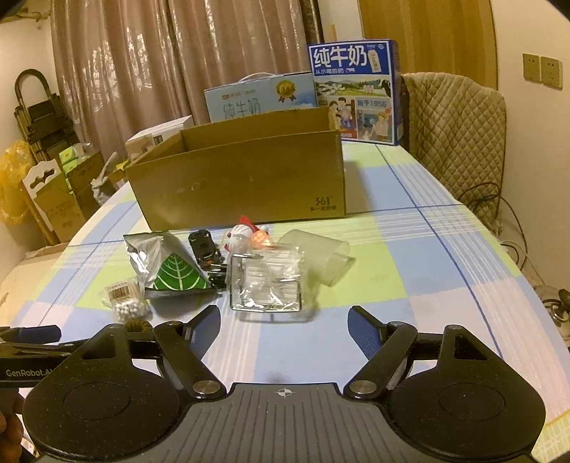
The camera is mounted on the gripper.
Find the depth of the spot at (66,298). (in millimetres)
roughly 318 millimeters

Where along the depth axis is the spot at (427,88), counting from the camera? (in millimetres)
roughly 584 millimeters

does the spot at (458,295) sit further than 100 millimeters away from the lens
yes

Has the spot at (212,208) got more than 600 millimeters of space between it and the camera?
no

